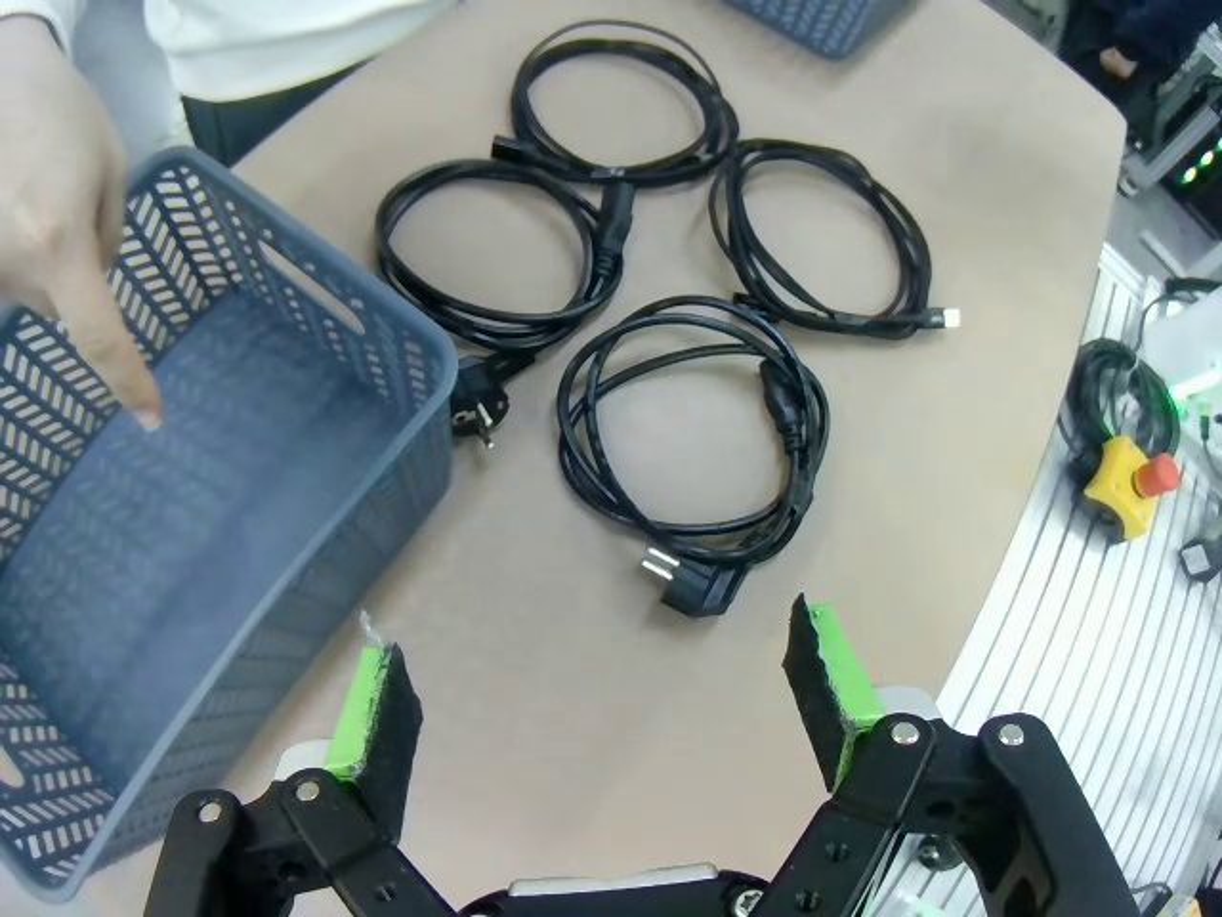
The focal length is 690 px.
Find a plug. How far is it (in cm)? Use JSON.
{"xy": [701, 591], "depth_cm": 34.4}
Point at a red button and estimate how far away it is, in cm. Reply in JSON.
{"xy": [1156, 478], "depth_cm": 51.8}
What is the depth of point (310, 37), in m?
0.422
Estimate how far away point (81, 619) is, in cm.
31.5
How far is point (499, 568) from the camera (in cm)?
36.5
